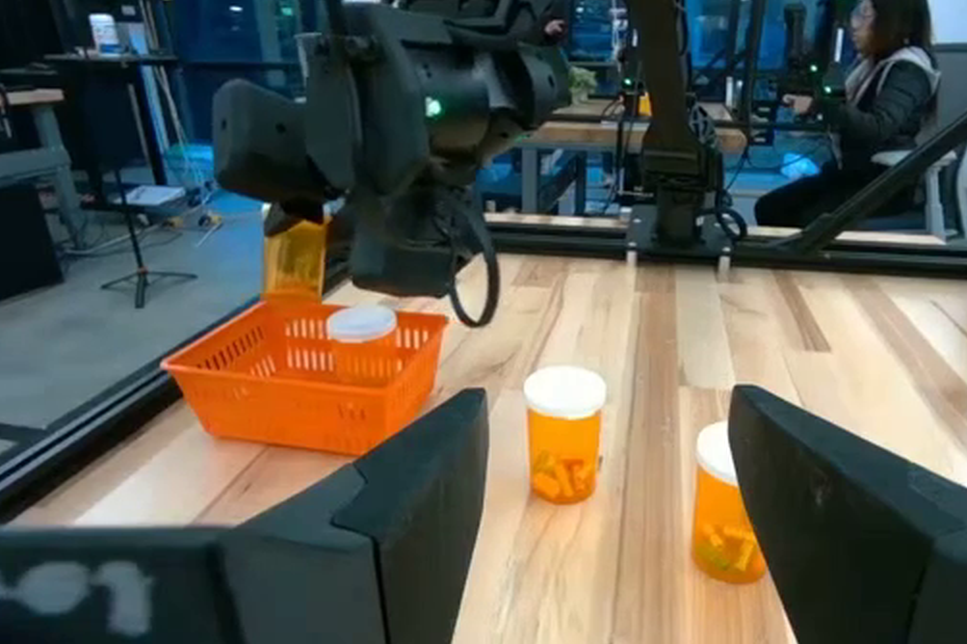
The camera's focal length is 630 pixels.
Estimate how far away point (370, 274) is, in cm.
30.3
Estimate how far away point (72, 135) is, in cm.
335.5
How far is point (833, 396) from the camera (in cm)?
46.5
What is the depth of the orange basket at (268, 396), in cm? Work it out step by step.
Physical size ≈ 16.5 cm
Edge pixels: (164, 362), (433, 388)
Size in pixels = √((433 − 164)² + (388 − 362)²) = 270 px
Distance from the camera = focal length × physical size / size in pixels = 630 × 16.5 / 270 = 38.5 cm
